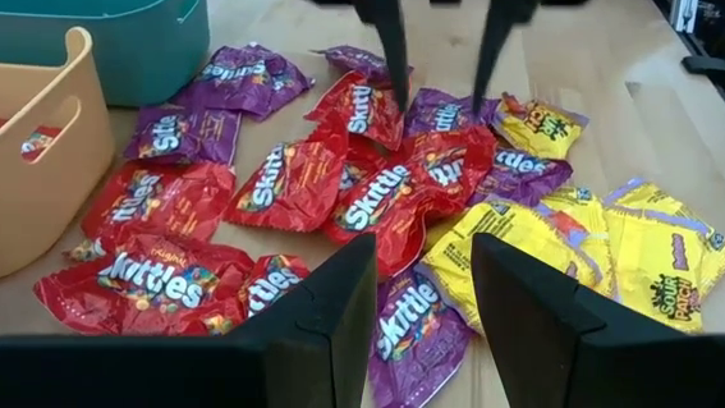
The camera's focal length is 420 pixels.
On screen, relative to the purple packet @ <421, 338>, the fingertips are higher.
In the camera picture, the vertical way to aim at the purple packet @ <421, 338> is down.
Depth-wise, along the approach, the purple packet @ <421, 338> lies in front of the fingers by 59 millimetres.
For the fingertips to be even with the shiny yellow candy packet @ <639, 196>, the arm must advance 153 millimetres.
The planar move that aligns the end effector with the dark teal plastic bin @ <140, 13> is 171 millimetres to the left and 67 millimetres up.
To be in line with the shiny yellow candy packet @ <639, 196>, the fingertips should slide 151 millimetres to the right.
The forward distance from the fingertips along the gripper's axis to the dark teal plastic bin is 184 millimetres.
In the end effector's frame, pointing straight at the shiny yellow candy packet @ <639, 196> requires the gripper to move down.
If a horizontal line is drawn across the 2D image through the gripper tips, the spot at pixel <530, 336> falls below it.
